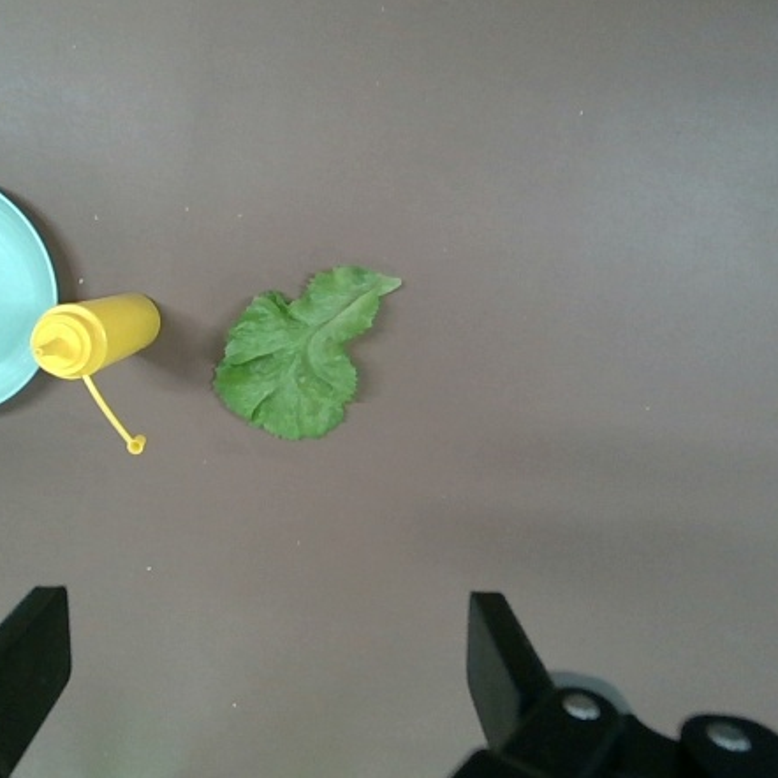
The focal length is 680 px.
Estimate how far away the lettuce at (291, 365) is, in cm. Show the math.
True span ~ 14.2 cm
Edges: (265, 430), (330, 270)
Span in the image = sqrt((330 - 265)**2 + (430 - 270)**2) = 173 px
Depth = focal length * true span / span in the image = 680 * 14.2 / 173 = 55.8 cm
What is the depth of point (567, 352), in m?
0.555
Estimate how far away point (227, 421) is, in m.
0.574
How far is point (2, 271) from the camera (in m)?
0.551
